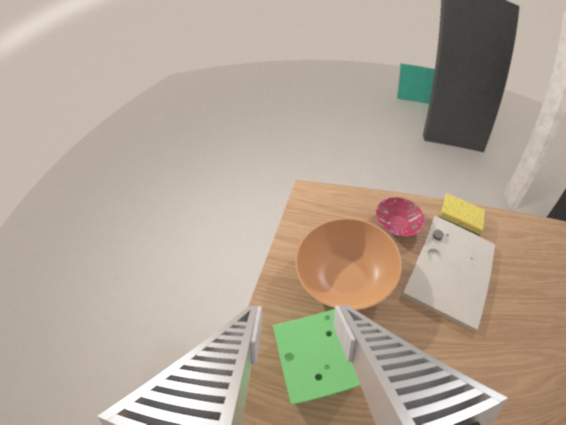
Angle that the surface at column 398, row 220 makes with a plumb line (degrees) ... 88
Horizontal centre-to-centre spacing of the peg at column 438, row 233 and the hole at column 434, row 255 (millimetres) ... 51
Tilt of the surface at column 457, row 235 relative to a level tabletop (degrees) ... 0
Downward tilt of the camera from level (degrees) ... 47
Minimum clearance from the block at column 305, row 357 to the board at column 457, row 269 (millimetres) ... 132
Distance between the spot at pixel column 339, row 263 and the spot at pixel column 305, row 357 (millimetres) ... 206
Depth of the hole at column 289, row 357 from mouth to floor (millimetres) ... 5
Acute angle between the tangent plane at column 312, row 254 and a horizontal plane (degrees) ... 49
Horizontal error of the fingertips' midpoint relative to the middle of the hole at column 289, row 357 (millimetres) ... 26
